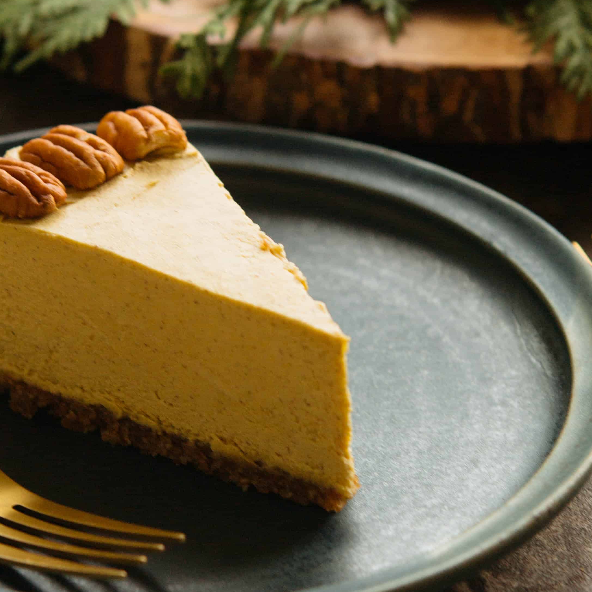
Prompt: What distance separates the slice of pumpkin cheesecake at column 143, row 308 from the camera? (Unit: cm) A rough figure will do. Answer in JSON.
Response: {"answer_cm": 47}

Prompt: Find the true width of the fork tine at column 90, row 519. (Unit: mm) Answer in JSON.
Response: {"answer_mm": 3}

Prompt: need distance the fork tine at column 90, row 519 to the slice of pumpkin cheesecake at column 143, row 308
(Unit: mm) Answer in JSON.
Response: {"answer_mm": 57}

